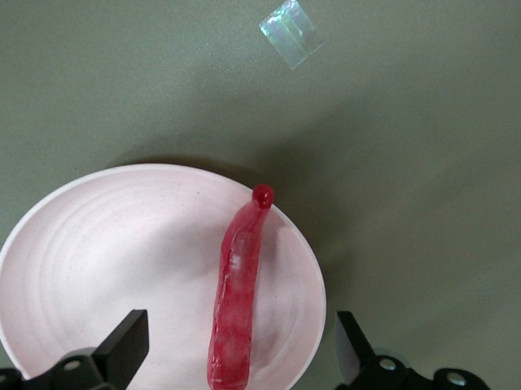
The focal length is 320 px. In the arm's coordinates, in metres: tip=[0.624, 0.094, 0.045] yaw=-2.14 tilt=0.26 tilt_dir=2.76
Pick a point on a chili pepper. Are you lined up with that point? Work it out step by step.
Chili pepper: at (236, 301)
Spot straight below the gripper: (243, 287)
Offset right in the picture ≈ -0.005 m
Offset up in the picture ≈ -0.009 m
Picture right, in the arm's axes = (cos(yaw), sin(yaw)) = (cos(-2.14), sin(-2.14)) = (-0.539, -0.842)
Picture up, in the arm's axes = (-sin(yaw), cos(yaw)) = (0.842, -0.539)
Move = offset right * picture right + offset up * picture up = -0.005 * (-0.539, -0.842) + (-0.009) * (0.842, -0.539) = (-0.005, 0.009) m
Target = tip + move = (0.624, 0.094) + (-0.005, 0.009) = (0.619, 0.103) m
Distance to move = sqrt((-0.005)^2 + 0.009^2) = 0.010 m
Lined up (within 0.02 m)? 0.010 < 0.02, so yes
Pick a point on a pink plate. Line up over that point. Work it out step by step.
Pink plate: at (106, 260)
Spot straight below the gripper: (243, 287)
Offset right in the picture ≈ -0.085 m
Offset up in the picture ≈ 0.013 m
Picture right, in the arm's axes = (cos(yaw), sin(yaw)) = (cos(-2.14), sin(-2.14)) = (-0.539, -0.842)
Picture up, in the arm's axes = (-sin(yaw), cos(yaw)) = (0.842, -0.539)
Move = offset right * picture right + offset up * picture up = -0.085 * (-0.539, -0.842) + 0.013 * (0.842, -0.539) = (0.057, 0.065) m
Target = tip + move = (0.624, 0.094) + (0.057, 0.065) = (0.681, 0.159) m
Distance to move = sqrt(0.057^2 + 0.065^2) = 0.086 m
Lined up to begin with (within 0.02 m)? 0.086 >= 0.02, so no
